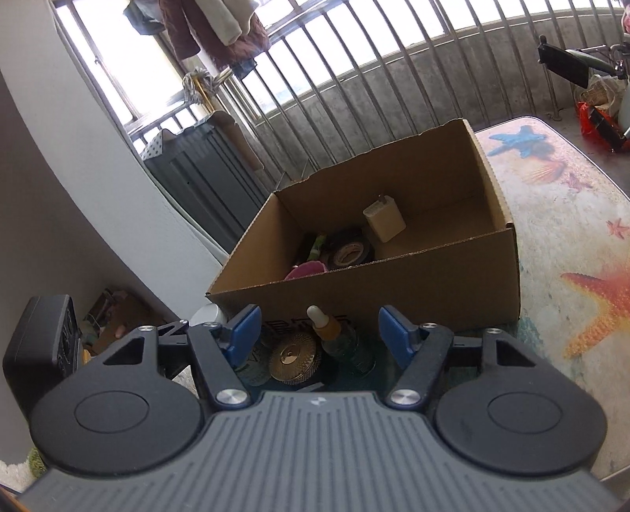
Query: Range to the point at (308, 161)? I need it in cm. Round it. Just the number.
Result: 202
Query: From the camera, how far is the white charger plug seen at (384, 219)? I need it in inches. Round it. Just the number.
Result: 15
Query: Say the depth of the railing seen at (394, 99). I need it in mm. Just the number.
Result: 1507
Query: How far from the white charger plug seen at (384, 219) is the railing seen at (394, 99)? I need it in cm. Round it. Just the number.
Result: 142
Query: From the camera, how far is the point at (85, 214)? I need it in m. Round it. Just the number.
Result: 0.72
